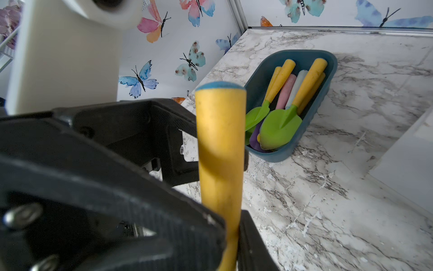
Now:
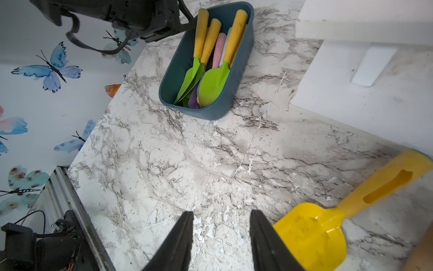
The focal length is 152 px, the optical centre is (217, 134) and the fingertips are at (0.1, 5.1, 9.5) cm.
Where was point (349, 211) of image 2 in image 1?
out of view
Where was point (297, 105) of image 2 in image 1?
[377, 178]
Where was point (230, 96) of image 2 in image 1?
[294, 143]
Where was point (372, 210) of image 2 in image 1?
out of view
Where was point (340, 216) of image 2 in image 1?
out of view
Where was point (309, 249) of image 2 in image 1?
out of view
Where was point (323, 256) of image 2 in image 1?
out of view
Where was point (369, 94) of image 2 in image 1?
out of view
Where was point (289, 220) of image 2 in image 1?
out of view
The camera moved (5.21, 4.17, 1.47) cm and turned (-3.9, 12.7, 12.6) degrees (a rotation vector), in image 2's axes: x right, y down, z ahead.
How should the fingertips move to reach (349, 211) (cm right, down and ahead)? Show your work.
Match in image 1: out of view, so can't triangulate
Depth ≈ 18.6 cm
Right of the camera ≈ 16.2 cm
Down from the camera ≈ 8.8 cm
From the fingertips = (right, down, depth) − fingertips = (16.2, 8.8, 18.6) − (0.1, 5.1, 9.5) = (16.1, 3.7, 9.1) cm
Between the fingers? no
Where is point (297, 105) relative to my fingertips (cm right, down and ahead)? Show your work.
Match in image 1: (377, 178)
Lens distortion: small, but non-square pixels can throw off triangulation
Depth ≈ 25.1 cm
Right of the camera ≈ 13.2 cm
Down from the camera ≈ -4.4 cm
From the fingertips = (right, down, depth) − fingertips = (13.2, -4.4, 25.1) − (0.1, 5.1, 9.5) = (13.1, -9.5, 15.6) cm
Between the fingers? no
